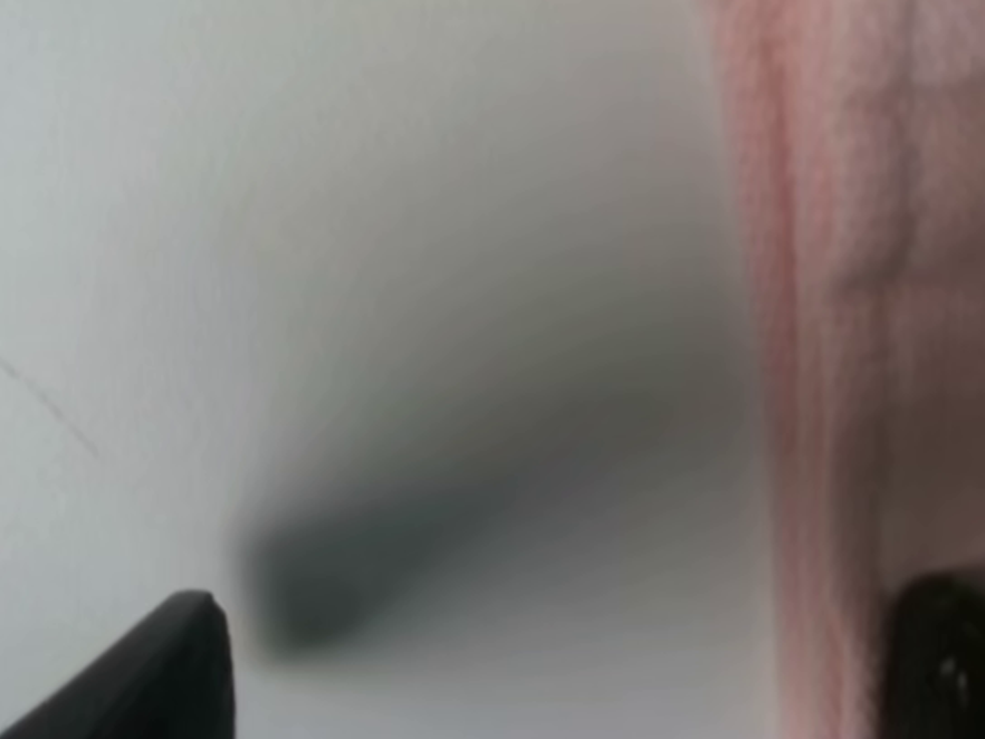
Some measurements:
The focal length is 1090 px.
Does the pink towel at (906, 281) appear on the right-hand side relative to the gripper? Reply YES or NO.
YES
